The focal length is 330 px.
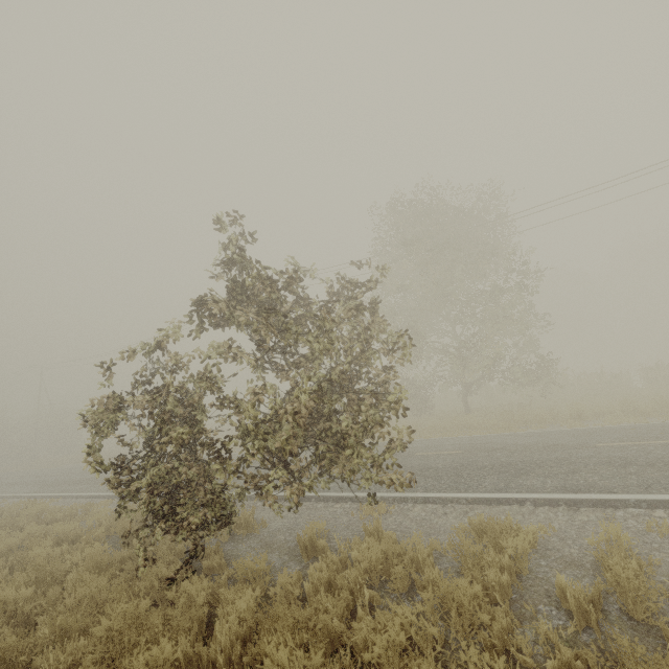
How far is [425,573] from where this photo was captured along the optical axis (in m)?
4.22

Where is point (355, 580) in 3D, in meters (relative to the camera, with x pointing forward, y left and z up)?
(4.43, -0.28, -3.26)

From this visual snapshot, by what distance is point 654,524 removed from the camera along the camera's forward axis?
511cm

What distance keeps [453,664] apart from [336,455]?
2.88 metres

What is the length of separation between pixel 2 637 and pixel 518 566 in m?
7.12

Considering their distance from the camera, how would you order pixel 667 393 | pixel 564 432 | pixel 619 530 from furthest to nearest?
1. pixel 667 393
2. pixel 564 432
3. pixel 619 530

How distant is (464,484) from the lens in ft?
25.2

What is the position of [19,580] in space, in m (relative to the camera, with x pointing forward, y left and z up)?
(5.82, 5.48, -4.28)

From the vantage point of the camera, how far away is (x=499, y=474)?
26.1 ft

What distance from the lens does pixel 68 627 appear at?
13.9 ft

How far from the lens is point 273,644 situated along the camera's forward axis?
3.05m

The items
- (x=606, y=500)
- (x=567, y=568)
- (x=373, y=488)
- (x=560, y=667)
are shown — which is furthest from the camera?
(x=373, y=488)

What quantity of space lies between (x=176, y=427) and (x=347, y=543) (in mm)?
3680

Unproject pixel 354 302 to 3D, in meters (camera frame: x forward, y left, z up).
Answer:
(6.68, -0.41, 0.64)

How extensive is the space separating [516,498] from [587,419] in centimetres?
1033

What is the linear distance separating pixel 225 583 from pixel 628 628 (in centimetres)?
514

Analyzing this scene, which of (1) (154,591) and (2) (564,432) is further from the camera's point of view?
(2) (564,432)

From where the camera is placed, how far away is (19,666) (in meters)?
3.97

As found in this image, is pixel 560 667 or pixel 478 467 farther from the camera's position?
pixel 478 467

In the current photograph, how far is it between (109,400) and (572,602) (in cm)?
651

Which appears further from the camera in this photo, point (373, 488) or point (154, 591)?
point (373, 488)

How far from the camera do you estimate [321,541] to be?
5598 millimetres
